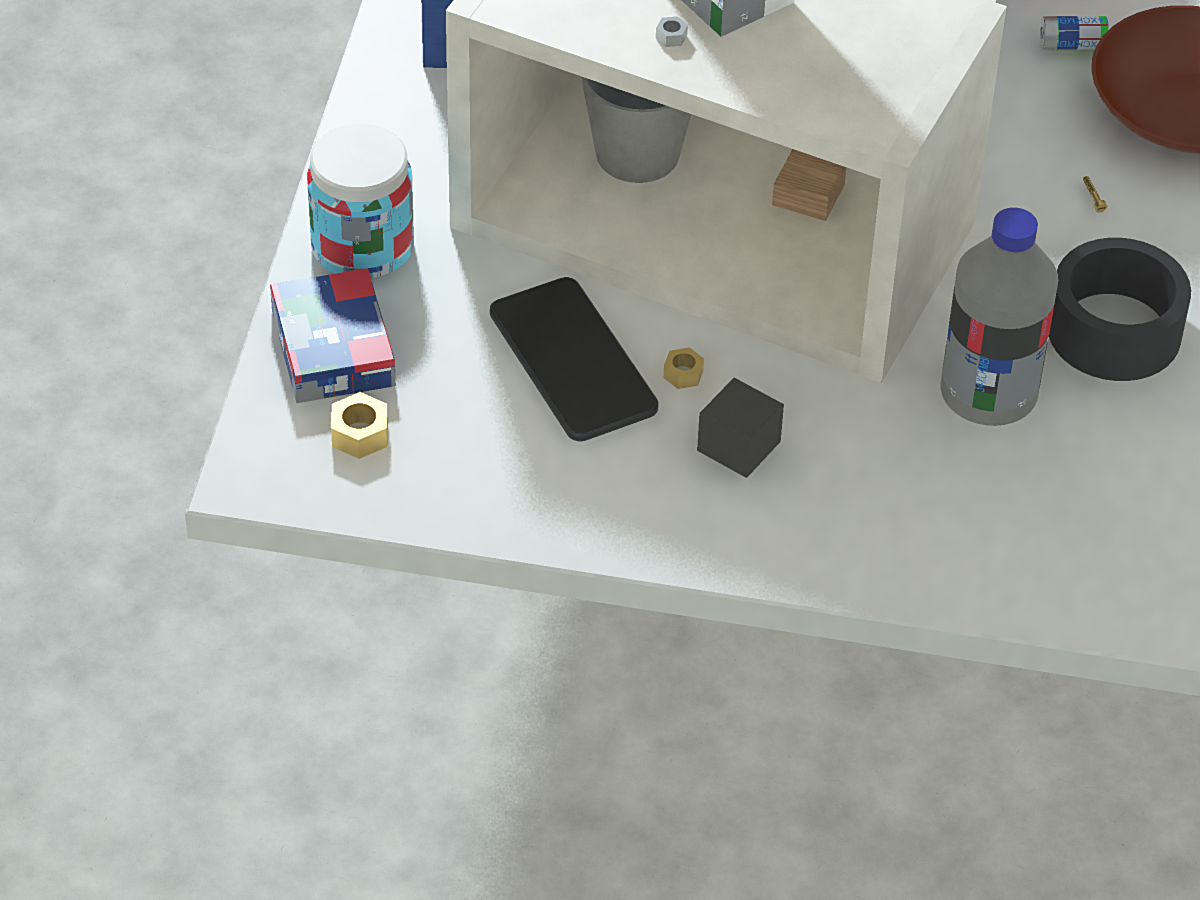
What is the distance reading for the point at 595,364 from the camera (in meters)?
2.428

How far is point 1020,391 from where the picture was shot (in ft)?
7.832

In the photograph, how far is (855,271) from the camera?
2481 millimetres

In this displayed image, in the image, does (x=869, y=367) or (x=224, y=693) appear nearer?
(x=869, y=367)

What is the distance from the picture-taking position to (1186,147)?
2.553 metres

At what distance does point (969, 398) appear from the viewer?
2.395 meters

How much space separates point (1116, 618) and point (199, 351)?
146.2cm

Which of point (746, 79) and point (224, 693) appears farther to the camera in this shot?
point (224, 693)

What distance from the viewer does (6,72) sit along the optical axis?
12.456 ft

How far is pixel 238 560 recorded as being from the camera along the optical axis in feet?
10.964

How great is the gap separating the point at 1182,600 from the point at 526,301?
0.520m

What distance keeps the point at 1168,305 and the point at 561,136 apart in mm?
471

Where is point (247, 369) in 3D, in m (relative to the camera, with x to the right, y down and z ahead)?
(-0.251, -0.057, 2.429)

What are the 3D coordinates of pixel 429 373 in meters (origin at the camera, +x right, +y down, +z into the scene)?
(-0.122, -0.055, 2.430)

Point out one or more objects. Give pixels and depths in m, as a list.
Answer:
- nut [683, 375]: 2.416 m
- bottle [999, 323]: 2.330 m

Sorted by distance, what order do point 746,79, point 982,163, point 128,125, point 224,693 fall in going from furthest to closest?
point 128,125 → point 224,693 → point 982,163 → point 746,79

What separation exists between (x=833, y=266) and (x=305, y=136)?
1365 millimetres

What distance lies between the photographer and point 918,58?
7.694ft
